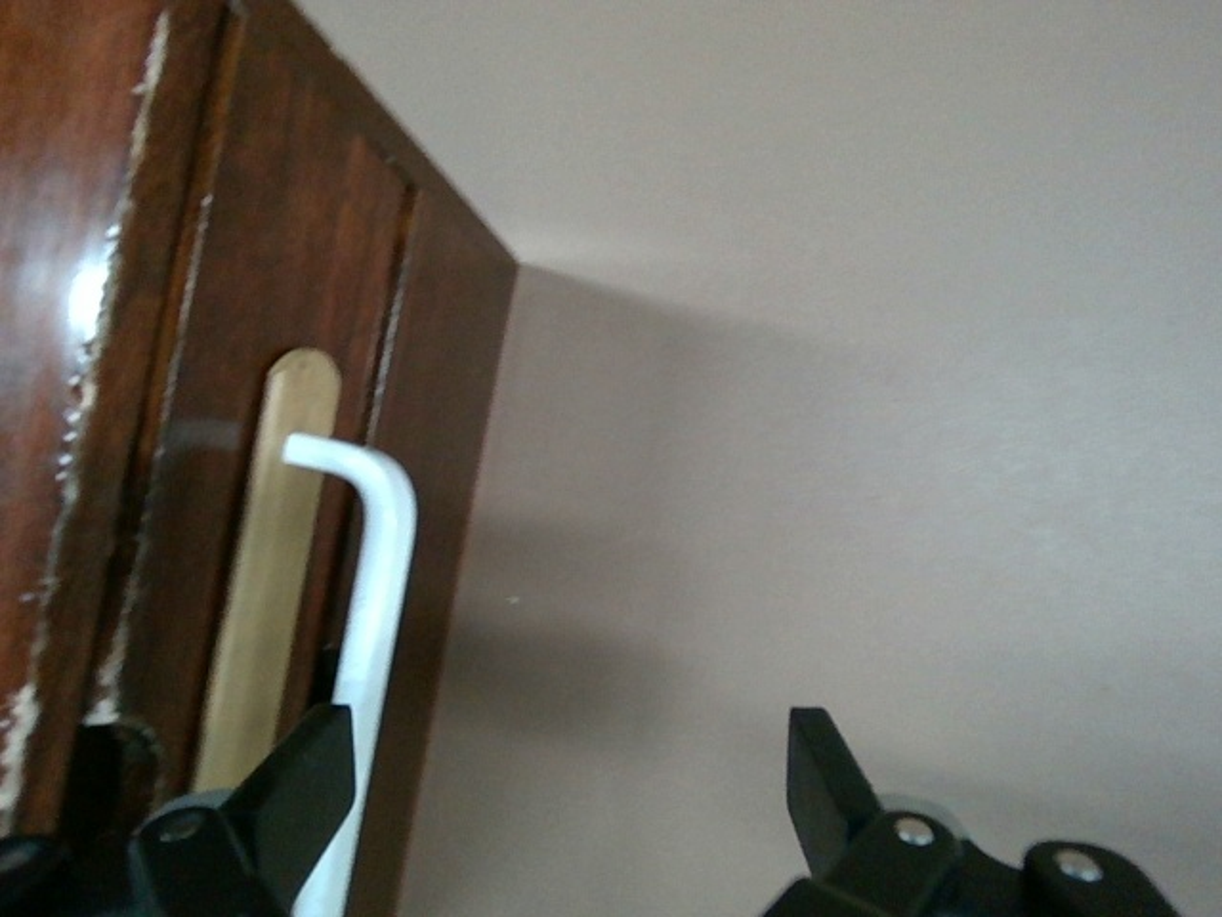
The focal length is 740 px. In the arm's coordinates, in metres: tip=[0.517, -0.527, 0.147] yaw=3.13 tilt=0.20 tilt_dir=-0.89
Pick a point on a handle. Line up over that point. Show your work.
Handle: at (373, 574)
Spot straight below the gripper: (642, 635)
Offset right in the picture: about -0.046 m
Offset up in the picture: about 0.038 m
Picture right, in the arm's axes = (cos(yaw), sin(yaw)) = (cos(3.13), sin(3.13)) = (-1.000, 0.012)
Picture up, in the arm's axes = (-sin(yaw), cos(yaw)) = (-0.012, -1.000)
Move = offset right * picture right + offset up * picture up = -0.046 * (-1.000, 0.012) + 0.038 * (-0.012, -1.000) = (0.046, -0.039) m
New position = tip + move = (0.517, -0.527) + (0.046, -0.039) = (0.563, -0.566) m
Length of the move = sqrt(0.046^2 + (-0.039)^2) = 0.060 m
Lined up before moving (within 0.02 m)? 0.060 >= 0.02, so no
